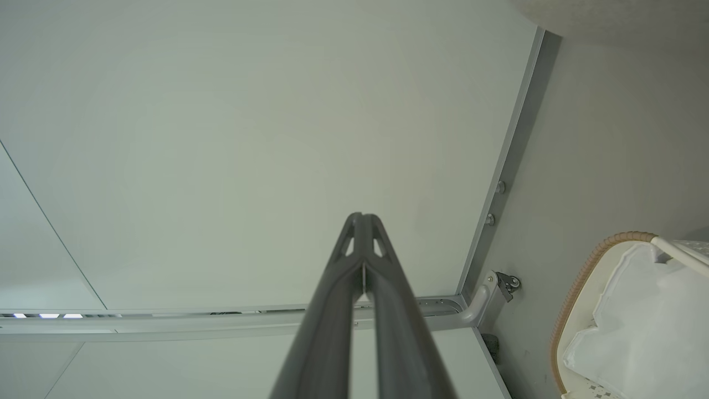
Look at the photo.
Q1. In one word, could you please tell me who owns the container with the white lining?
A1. Unknown

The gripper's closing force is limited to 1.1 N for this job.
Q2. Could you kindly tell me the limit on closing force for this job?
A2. 1.1 N

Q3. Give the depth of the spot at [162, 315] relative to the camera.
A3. 80.6 cm.

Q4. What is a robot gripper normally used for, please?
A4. Grasping and moving objects

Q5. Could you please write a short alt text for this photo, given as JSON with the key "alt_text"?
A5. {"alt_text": "View past a grey two-fingered gripper towards large pale panels with metal edging, with a white-lined container at the lower right."}

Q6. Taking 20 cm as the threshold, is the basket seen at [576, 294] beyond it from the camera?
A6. Yes.

